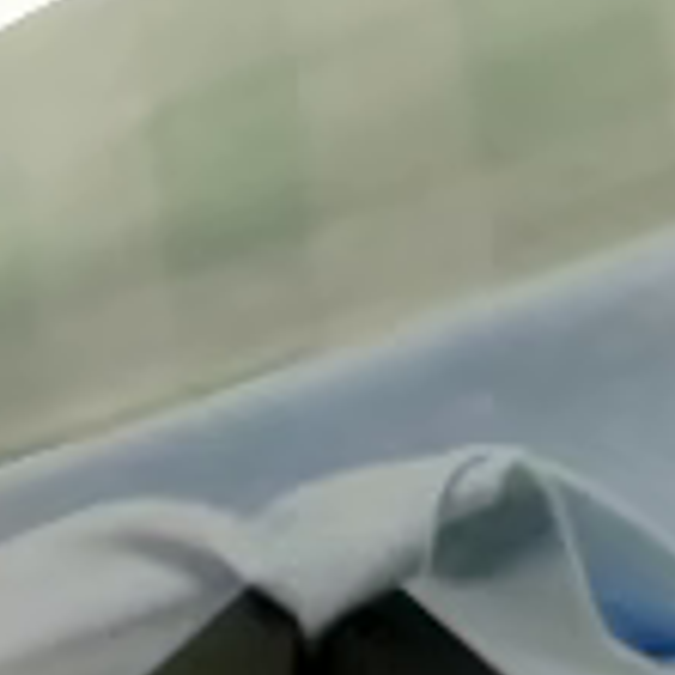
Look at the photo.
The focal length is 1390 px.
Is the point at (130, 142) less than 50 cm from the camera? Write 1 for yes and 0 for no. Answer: 1
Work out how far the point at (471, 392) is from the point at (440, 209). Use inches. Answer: 1.4
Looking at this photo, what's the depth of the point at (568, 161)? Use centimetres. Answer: 25.8
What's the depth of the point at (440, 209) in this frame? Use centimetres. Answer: 27.0
